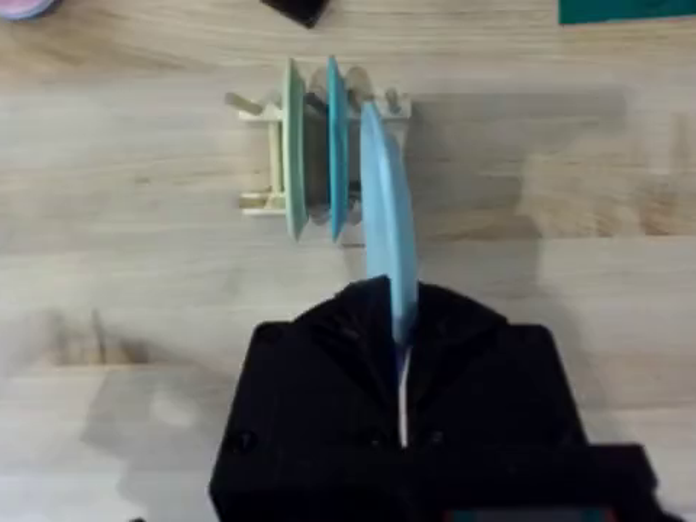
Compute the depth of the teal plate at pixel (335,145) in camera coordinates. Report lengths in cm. 29.1 centimeters, roughly.
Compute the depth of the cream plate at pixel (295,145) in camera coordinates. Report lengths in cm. 30.5 centimeters, roughly.
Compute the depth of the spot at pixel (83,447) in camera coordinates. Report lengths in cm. 45.9 centimeters, roughly.
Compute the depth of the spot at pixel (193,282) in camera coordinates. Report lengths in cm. 43.1 centimeters, roughly.
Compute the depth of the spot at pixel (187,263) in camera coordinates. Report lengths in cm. 43.0 centimeters, roughly.
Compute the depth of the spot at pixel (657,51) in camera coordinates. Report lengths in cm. 36.6 centimeters, roughly.
